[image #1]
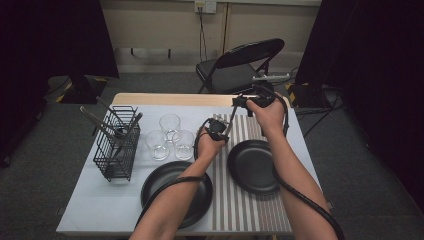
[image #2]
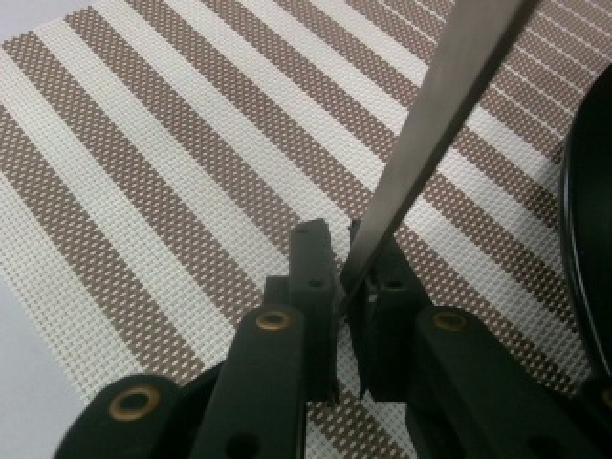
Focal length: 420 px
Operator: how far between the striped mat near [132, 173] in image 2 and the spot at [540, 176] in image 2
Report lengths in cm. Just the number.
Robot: 12.9
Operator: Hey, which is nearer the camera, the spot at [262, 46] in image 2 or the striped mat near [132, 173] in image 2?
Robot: striped mat near [132, 173] in image 2
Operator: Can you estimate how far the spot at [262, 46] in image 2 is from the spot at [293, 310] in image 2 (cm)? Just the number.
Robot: 11.4
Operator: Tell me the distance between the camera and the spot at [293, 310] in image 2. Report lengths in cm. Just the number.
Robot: 7.1
